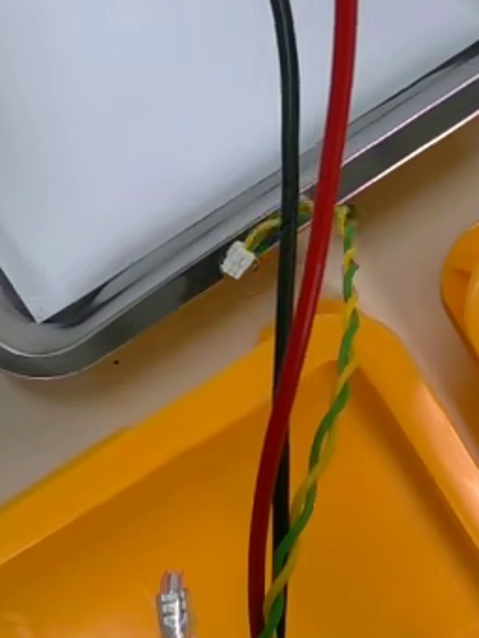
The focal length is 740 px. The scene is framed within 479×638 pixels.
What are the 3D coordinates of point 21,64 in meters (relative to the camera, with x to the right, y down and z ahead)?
(-0.079, -0.092, 0.281)

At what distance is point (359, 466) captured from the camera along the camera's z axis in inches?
12.12

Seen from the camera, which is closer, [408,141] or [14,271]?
[408,141]

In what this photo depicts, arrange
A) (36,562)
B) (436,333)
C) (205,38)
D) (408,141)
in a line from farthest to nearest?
(36,562)
(436,333)
(205,38)
(408,141)

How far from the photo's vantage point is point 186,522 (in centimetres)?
31.6

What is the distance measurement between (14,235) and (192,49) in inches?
3.82

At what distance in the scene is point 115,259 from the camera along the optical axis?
29.3 cm

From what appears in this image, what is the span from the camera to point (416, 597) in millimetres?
319

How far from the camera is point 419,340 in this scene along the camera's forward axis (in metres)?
0.299

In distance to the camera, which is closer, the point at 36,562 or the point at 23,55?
the point at 23,55

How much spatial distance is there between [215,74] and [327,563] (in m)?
0.206

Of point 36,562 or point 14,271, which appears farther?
point 36,562

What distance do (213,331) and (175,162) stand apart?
0.067 meters

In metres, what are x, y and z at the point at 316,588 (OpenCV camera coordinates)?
(0.034, 0.120, 0.320)

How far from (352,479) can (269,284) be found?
3.54 inches

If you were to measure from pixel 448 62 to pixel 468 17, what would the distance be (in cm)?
1.6

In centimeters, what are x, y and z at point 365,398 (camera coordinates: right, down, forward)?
(5.1, 3.3, 30.0)

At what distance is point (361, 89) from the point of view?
10.80 inches

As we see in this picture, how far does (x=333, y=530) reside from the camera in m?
0.314

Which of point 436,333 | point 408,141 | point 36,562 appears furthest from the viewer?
point 36,562

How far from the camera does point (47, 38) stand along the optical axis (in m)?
0.279

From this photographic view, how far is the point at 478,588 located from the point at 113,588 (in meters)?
0.163

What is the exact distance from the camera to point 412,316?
29.7cm
